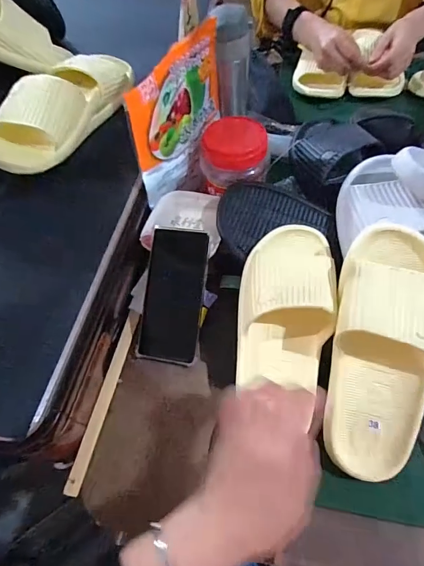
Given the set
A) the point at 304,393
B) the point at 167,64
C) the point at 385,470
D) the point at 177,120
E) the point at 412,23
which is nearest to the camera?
the point at 304,393

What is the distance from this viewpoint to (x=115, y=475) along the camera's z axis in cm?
39.2

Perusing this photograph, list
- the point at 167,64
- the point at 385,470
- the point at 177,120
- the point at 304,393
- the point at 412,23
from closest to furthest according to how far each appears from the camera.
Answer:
the point at 304,393, the point at 385,470, the point at 167,64, the point at 177,120, the point at 412,23

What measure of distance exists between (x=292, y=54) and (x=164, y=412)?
0.756 m

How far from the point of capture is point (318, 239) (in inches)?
17.35

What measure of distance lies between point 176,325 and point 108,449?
0.519ft

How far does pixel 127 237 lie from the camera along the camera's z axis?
461 millimetres

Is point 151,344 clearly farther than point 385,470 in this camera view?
Yes

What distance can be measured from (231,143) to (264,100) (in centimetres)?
22.9

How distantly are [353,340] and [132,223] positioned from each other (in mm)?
302

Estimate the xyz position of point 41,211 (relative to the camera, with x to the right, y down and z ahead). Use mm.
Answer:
(-234, -98, 496)

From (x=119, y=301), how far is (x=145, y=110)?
229mm

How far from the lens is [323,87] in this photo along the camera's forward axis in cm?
71.7

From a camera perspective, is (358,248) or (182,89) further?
(182,89)

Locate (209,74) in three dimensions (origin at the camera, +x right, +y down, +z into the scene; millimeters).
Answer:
(-4, -274, 476)

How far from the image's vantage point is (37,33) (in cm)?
54.3

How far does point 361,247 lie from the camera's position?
37.2 cm

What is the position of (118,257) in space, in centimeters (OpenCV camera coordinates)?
(-11.6, -3.1, 44.6)

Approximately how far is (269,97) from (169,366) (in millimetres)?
509

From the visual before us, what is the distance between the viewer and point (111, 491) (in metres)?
0.383

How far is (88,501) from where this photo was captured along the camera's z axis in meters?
0.377

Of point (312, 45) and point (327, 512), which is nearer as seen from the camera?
point (327, 512)

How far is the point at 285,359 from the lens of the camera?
39.6 cm
